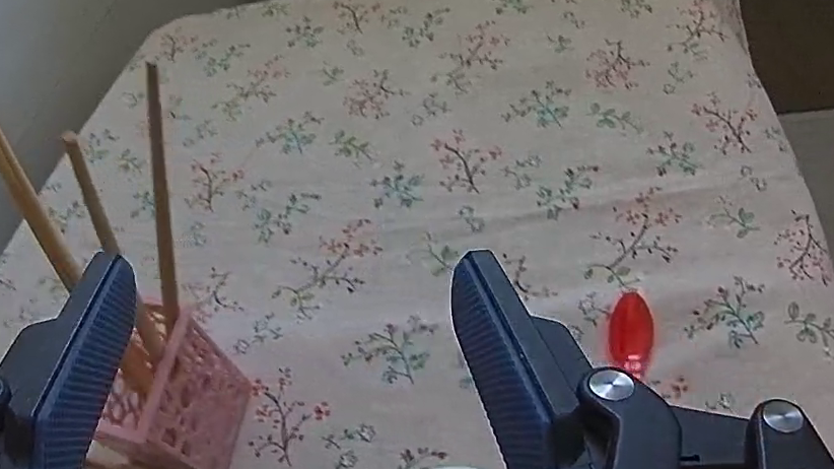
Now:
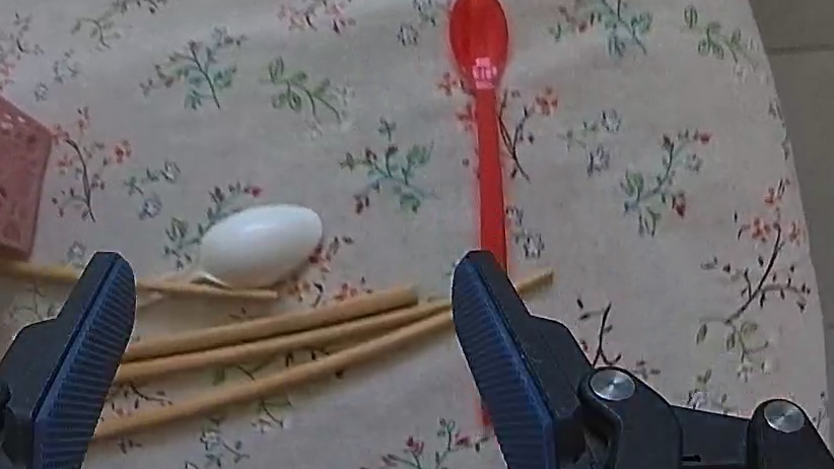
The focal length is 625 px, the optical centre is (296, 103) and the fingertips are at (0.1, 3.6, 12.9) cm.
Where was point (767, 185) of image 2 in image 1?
out of view
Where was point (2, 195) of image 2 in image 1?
[198, 429]
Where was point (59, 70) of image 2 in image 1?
[260, 330]
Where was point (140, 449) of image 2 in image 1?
out of view
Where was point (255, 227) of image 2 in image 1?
out of view
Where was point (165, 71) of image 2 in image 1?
[365, 347]
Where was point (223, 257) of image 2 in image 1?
out of view
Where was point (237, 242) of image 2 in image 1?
out of view
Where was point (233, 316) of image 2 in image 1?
out of view
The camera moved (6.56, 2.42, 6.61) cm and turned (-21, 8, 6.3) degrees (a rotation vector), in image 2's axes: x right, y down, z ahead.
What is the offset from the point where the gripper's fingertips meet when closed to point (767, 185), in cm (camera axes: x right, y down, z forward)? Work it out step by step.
Match in image 1: out of view, so can't triangulate
Depth: about 21.4 cm
Right of the camera: about 20.6 cm
Down from the camera: about 3.6 cm
From the fingertips = (right, down, depth) - fingertips = (20.6, 3.6, 21.4) - (0.1, 3.6, 12.9) = (20.5, 0.0, 8.5) cm
Between the fingers? no
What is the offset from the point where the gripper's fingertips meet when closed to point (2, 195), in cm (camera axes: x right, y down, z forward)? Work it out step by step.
Match in image 1: (198, 429)
Lens distortion: too large to triangulate
Depth: about 28.1 cm
Right of the camera: about -14.5 cm
Down from the camera: about 4.5 cm
From the fingertips = (right, down, depth) - fingertips = (-14.5, 4.5, 28.1) - (0.1, 3.6, 12.9) = (-14.6, 0.9, 15.2) cm
Between the fingers? no
